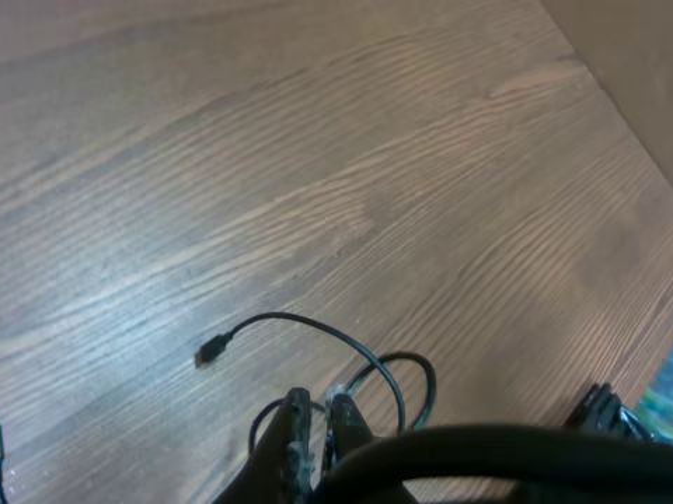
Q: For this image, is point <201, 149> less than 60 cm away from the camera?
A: yep
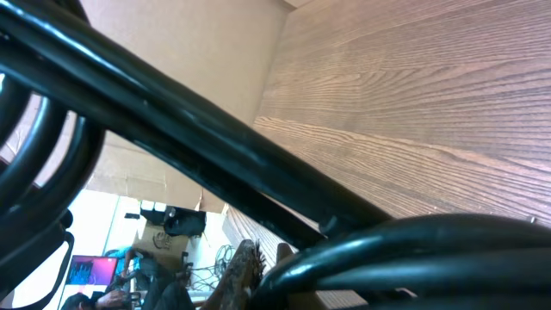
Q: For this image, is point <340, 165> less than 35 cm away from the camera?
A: nope
